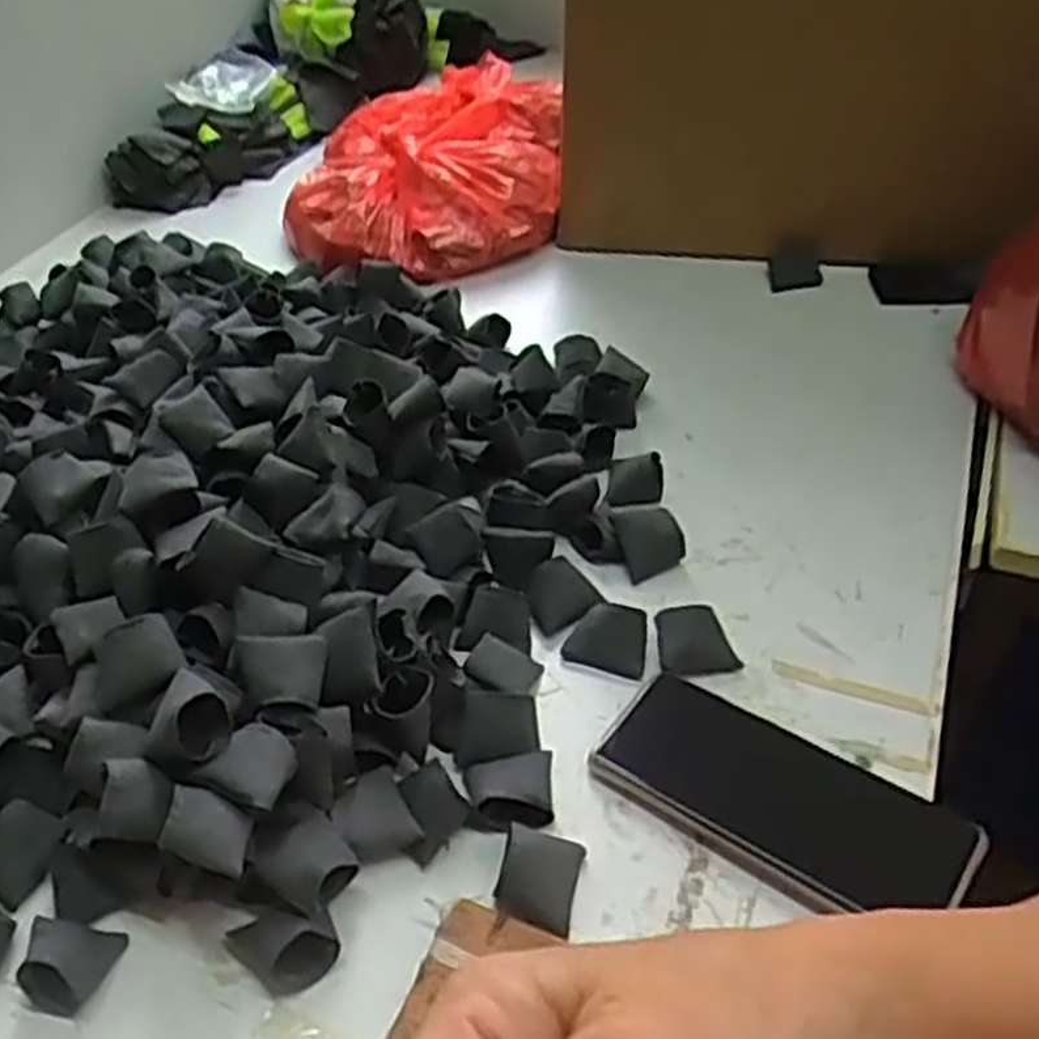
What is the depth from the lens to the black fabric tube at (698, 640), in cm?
53.5
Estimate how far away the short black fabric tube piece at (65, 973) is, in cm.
43.0
